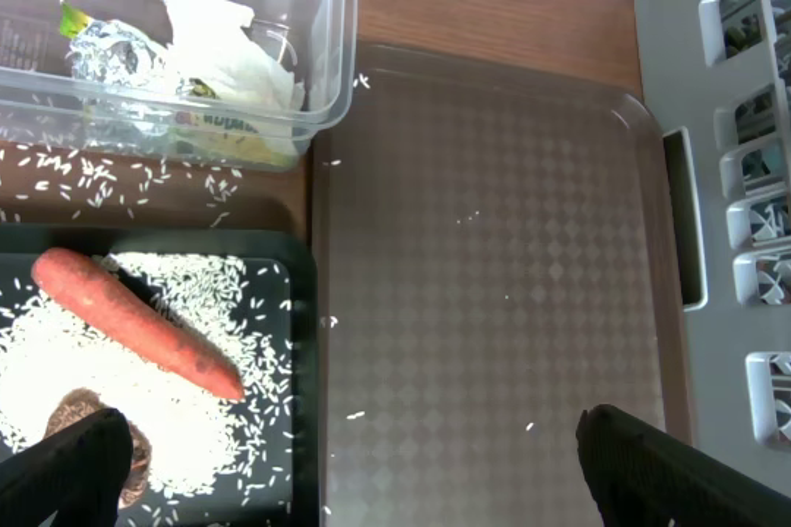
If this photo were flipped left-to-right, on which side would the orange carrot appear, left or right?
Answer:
right
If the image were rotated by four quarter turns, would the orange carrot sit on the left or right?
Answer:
left
